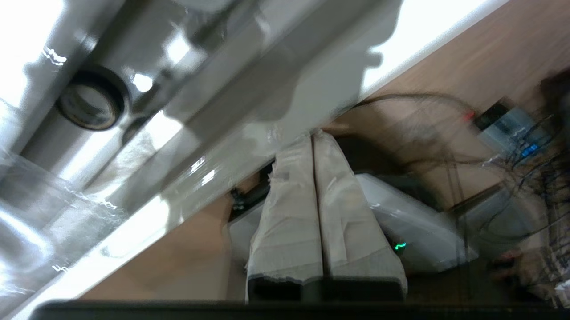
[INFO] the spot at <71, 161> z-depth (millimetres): 330
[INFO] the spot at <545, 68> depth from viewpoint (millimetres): 669
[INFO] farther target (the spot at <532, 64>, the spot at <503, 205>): spot at <503, 205>
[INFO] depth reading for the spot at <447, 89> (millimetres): 698
